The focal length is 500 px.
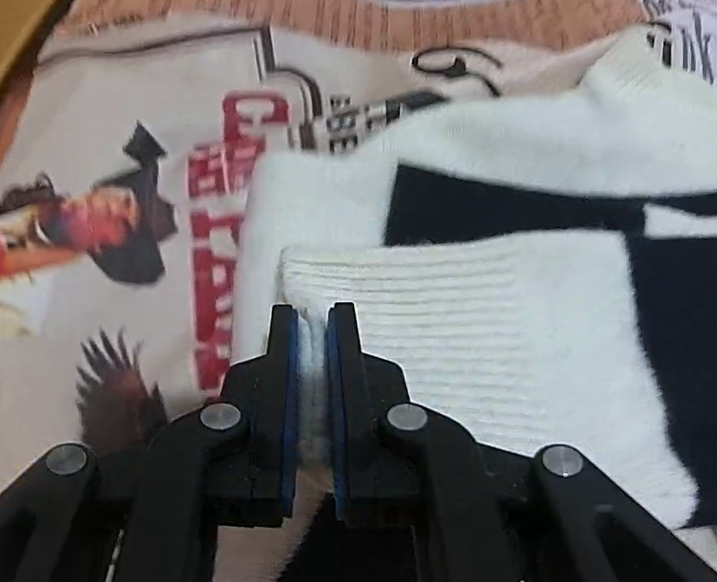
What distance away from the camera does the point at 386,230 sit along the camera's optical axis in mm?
170

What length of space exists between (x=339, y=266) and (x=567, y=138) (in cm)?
12.6

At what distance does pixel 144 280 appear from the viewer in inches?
7.15

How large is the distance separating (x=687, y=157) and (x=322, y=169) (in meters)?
0.176

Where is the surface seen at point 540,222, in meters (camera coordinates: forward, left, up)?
(0.172, -0.066, 0.023)

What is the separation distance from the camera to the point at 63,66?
9.13 inches

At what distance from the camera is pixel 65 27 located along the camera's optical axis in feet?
0.801

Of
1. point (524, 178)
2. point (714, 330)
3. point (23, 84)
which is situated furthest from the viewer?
point (23, 84)

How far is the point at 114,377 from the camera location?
6.29 inches

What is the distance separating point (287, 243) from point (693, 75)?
27.0 centimetres

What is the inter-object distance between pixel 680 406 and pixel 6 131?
40.6 cm

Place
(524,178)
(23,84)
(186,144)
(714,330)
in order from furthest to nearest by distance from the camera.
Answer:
(23,84), (186,144), (524,178), (714,330)

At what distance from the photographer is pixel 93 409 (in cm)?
15.2

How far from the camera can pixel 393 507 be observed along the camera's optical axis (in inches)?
2.80

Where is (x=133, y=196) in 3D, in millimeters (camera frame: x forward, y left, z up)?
(193, 95, 38)

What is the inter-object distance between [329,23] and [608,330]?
25.1 centimetres

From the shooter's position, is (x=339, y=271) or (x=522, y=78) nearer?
(x=339, y=271)

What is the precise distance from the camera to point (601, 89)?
214 millimetres

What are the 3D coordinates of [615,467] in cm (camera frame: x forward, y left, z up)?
(12.8, -7.5, -5.5)

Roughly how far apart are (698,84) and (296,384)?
0.295 meters

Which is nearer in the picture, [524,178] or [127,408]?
[127,408]

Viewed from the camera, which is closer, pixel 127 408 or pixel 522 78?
pixel 127 408

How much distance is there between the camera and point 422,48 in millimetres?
288
